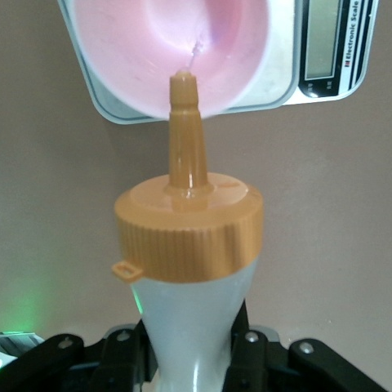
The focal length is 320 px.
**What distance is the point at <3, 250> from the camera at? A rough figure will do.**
Around 15 inches

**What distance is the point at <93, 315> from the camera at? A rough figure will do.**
Around 18 inches

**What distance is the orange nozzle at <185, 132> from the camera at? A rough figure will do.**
Around 5 inches

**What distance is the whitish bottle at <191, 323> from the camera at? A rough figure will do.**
Around 4 inches

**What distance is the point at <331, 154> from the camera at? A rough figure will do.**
Around 11 inches

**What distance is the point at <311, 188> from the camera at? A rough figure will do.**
Around 12 inches

